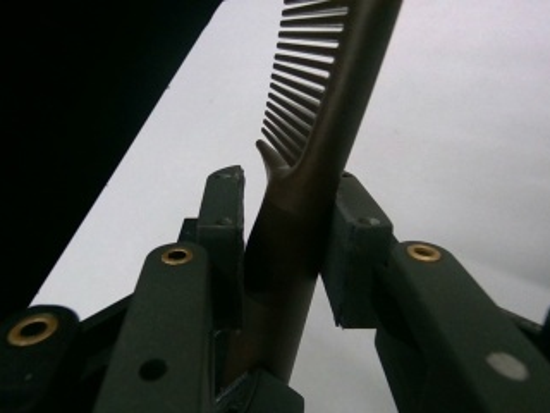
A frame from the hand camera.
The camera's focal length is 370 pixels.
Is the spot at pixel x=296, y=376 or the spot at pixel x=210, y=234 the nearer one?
the spot at pixel x=210, y=234
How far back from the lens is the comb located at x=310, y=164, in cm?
9.0 cm from the camera.
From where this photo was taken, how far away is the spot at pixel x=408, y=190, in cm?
Estimated at 22.7 cm.
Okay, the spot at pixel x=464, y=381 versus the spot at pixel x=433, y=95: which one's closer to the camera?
The spot at pixel x=464, y=381, by the look of it.
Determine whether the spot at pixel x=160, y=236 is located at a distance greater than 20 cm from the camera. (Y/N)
Y
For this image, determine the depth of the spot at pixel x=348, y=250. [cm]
The spot at pixel x=348, y=250 sits about 8.3 cm away.
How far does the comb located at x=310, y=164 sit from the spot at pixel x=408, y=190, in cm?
Just about 15.3 cm.
